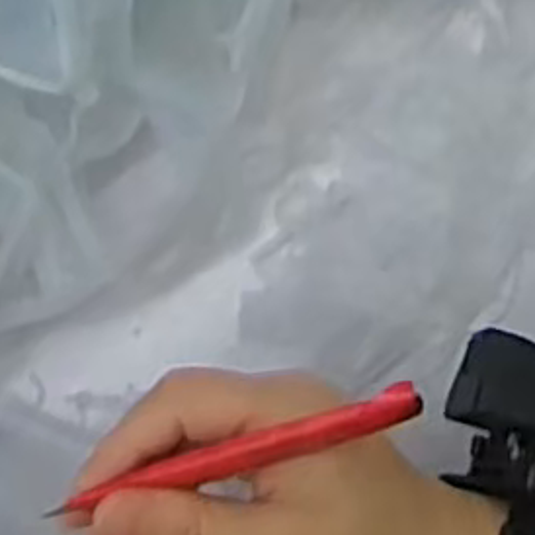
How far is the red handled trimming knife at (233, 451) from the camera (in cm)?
32.8
